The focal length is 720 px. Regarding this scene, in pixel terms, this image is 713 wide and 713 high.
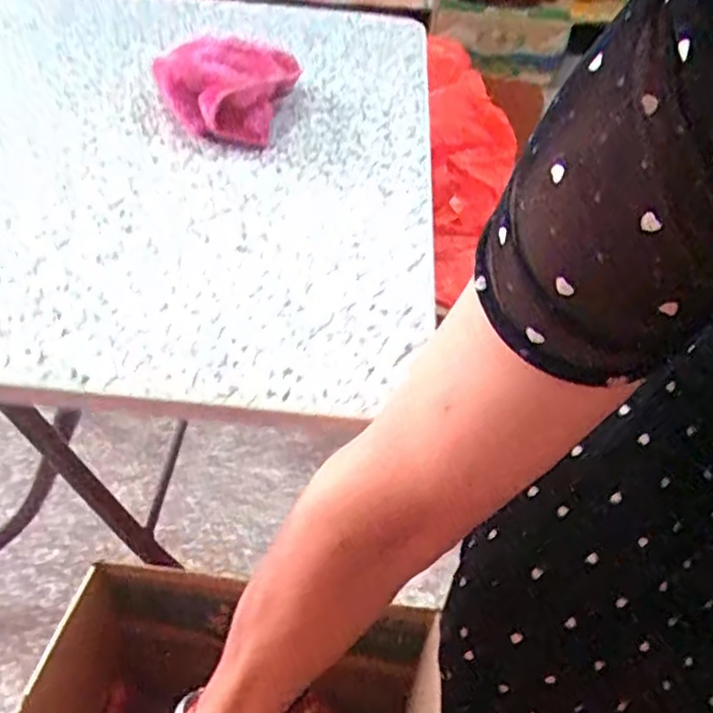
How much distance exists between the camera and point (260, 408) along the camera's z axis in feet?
1.33

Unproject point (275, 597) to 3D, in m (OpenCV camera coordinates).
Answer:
(-0.043, 0.129, 0.383)

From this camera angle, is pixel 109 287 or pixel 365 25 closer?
pixel 109 287

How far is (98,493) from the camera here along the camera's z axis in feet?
2.57

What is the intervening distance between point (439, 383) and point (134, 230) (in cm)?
30.8

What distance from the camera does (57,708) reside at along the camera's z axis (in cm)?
57.4

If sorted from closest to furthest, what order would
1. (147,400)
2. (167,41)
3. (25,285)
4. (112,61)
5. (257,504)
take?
(147,400) → (25,285) → (112,61) → (167,41) → (257,504)

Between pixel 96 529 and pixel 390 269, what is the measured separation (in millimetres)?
728

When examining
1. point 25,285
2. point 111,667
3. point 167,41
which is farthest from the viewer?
point 167,41

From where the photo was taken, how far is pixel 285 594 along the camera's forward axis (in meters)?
0.38

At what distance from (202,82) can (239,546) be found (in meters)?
0.66

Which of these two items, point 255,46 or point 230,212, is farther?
point 255,46

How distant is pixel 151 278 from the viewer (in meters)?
0.48

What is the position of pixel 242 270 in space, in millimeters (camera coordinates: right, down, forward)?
(-79, -60, 494)

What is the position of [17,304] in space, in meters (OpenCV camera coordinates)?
(-0.212, -0.033, 0.448)

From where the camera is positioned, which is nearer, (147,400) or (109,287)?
(147,400)

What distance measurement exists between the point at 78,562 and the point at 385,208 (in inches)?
27.71

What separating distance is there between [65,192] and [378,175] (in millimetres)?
247

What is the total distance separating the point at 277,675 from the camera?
40.5cm

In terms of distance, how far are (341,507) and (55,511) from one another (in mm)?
819

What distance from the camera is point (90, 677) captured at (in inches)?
23.54

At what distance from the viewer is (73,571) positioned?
96.7 centimetres

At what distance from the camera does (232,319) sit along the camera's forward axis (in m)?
0.46
